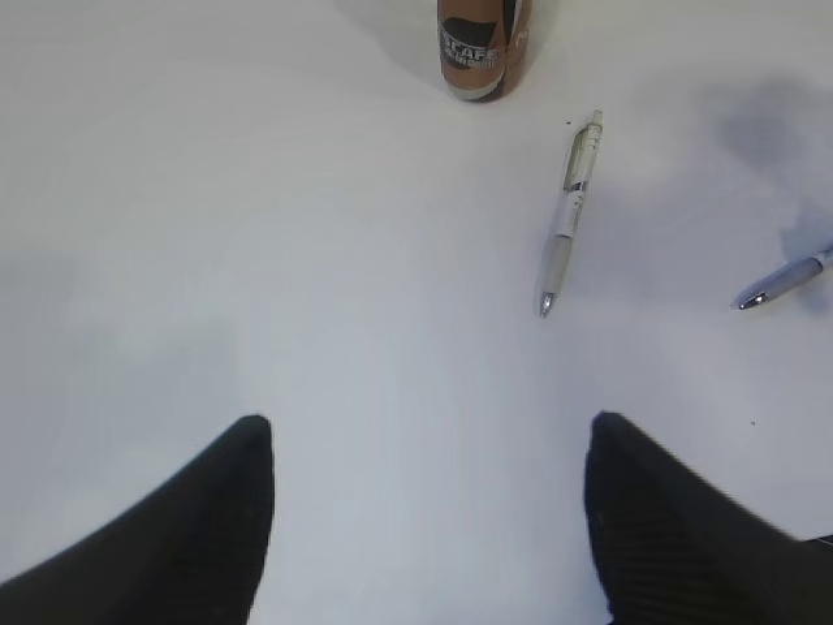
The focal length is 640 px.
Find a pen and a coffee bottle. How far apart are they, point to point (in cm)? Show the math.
Pen: at (572, 215), depth ≈ 41.4 cm
Coffee bottle: at (482, 54), depth ≈ 39.0 cm
Gap across the image ≈ 11.3 cm
Depth gap = 41.4 - 39.0 = 2.4 cm
Total distance = √(gap across the image² + depth gap²) = √(11.3² + 2.4²) = 11.6 cm
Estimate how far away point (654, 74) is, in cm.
44.4
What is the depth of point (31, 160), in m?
0.465
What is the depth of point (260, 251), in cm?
43.3
